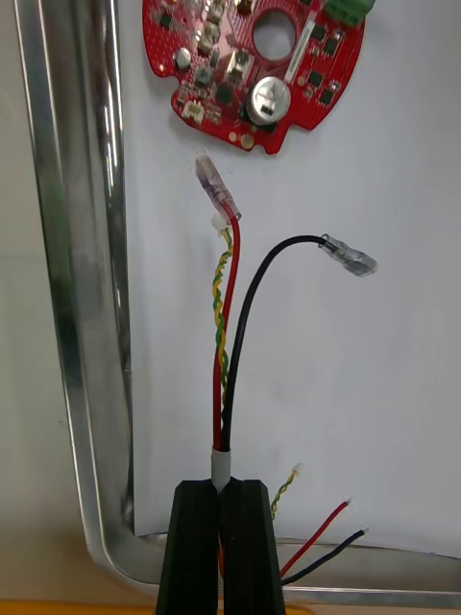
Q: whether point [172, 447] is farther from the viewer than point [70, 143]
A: Yes.
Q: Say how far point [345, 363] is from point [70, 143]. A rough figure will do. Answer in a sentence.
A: Measured in 3D, the distance from point [345, 363] to point [70, 143] is 17cm.
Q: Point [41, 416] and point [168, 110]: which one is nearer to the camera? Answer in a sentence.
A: Of point [41, 416] and point [168, 110], the one in front from the camera's view is point [168, 110].
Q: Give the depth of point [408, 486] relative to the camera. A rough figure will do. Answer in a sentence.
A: From the viewpoint of this photo, point [408, 486] is 22cm away.
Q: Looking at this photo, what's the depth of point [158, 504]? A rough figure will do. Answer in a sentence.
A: Seen from the camera, point [158, 504] lies at a depth of 22cm.
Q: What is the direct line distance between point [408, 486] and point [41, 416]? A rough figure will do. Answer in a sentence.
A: The distance from point [408, 486] to point [41, 416] is 22cm.
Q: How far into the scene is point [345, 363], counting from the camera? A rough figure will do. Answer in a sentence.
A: Measured from the camera, point [345, 363] is 20cm away.
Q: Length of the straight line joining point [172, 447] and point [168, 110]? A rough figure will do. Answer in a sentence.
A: The 3D distance between point [172, 447] and point [168, 110] comes to 18cm.
